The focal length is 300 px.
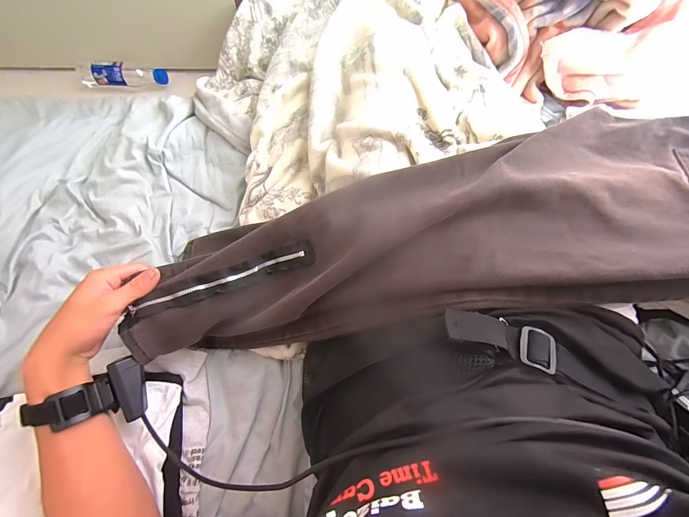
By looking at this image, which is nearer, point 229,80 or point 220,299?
point 220,299

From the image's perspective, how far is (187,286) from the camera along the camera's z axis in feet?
1.148

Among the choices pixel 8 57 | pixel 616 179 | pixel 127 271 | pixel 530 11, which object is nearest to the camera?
pixel 616 179

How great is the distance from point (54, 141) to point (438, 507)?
840 millimetres

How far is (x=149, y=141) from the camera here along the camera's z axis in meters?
0.561

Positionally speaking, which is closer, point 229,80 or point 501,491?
point 501,491

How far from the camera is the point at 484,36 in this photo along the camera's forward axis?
0.566 meters

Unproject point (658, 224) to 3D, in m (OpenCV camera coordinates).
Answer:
(0.312, -0.034, 0.295)

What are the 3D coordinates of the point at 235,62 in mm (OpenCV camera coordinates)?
(-234, -421, 638)

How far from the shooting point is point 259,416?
394 mm

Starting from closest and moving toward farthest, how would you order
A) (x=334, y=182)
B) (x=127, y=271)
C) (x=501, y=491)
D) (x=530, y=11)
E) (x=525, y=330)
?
1. (x=501, y=491)
2. (x=525, y=330)
3. (x=127, y=271)
4. (x=334, y=182)
5. (x=530, y=11)

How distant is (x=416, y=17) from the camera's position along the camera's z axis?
20.80 inches

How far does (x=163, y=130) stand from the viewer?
57.6 centimetres

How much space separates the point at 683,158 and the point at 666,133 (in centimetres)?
4.7

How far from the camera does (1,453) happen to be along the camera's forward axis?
342 mm

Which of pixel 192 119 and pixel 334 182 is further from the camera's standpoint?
pixel 192 119

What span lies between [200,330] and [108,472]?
6.29 inches

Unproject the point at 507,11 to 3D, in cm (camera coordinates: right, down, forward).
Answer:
(29.2, -44.4, 53.4)

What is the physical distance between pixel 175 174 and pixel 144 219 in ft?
0.359

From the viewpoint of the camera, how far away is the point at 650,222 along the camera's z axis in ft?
0.970

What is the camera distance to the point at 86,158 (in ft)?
1.898

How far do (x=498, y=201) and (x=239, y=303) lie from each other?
0.316 meters

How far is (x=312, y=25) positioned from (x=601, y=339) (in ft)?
2.367
